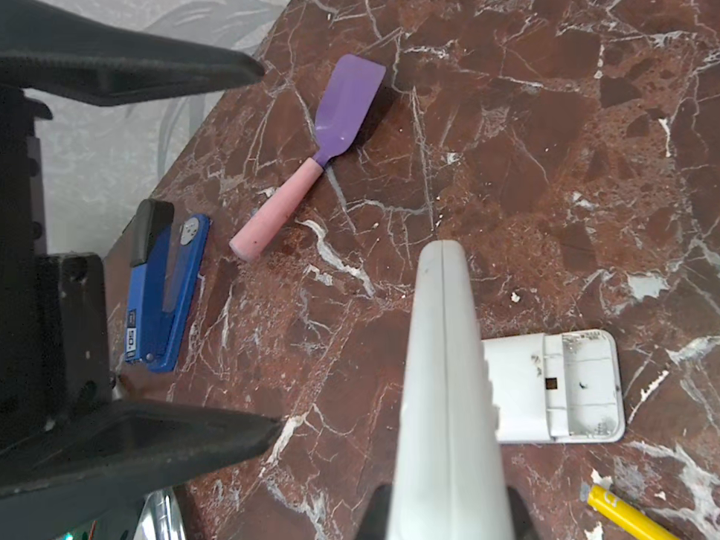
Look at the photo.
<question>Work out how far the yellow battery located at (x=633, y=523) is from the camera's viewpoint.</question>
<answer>roughly 0.228m</answer>
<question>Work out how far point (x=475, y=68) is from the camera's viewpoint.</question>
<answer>roughly 0.395m</answer>
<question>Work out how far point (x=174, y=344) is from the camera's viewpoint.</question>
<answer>roughly 0.509m</answer>
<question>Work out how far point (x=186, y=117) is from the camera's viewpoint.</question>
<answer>roughly 0.720m</answer>
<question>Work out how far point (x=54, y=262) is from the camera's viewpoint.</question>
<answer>roughly 0.184m</answer>
